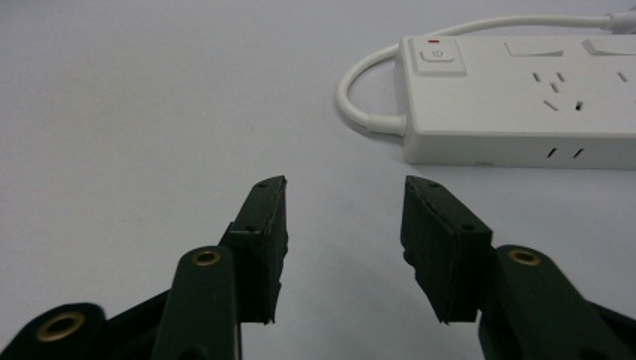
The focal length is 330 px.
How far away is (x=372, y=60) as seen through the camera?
226 mm

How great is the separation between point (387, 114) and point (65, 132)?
20.4cm

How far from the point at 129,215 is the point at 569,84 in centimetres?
24.2

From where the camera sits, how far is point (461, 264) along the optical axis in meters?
0.072

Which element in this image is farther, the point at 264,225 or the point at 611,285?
the point at 611,285

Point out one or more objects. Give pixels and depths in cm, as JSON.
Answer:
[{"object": "power strip", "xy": [525, 96], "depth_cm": 17.0}]

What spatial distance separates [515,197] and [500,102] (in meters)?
0.049

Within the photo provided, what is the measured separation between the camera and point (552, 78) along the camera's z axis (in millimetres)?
177

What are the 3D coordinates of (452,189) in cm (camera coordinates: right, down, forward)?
(6.9, 0.5, 16.8)

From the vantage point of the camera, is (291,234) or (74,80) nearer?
(291,234)

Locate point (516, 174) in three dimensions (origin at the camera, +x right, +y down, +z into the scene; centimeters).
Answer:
(10.5, -0.3, 17.2)

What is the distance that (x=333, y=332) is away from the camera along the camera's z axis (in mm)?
130

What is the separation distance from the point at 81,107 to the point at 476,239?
252mm

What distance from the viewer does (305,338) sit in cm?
12.9

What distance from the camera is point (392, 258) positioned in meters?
0.147

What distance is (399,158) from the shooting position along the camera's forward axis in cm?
18.1

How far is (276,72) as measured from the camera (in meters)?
0.232

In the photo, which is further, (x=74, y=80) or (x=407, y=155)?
(x=74, y=80)
